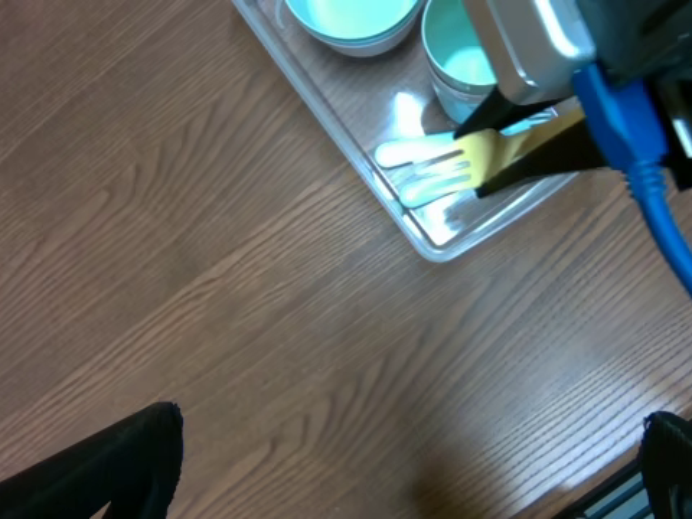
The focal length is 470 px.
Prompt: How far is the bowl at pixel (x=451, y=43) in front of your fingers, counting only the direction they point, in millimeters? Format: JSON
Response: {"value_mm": 318}

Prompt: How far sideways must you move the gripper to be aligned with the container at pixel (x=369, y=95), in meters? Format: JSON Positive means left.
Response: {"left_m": 0.041}

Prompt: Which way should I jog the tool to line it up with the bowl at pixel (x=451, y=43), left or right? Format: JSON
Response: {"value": "right"}

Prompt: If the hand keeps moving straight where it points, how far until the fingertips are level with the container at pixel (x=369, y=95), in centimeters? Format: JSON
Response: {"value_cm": 38.0}

